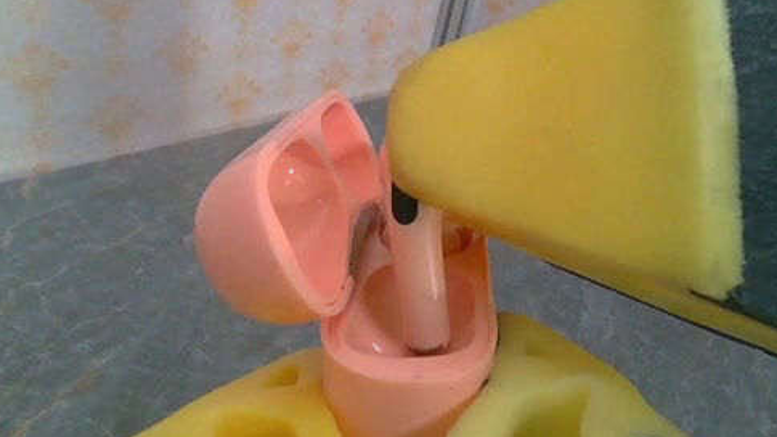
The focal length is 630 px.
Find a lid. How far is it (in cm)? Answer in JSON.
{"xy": [307, 159], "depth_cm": 8.8}
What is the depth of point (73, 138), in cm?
61.1
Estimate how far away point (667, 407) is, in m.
0.477
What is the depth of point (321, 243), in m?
0.082
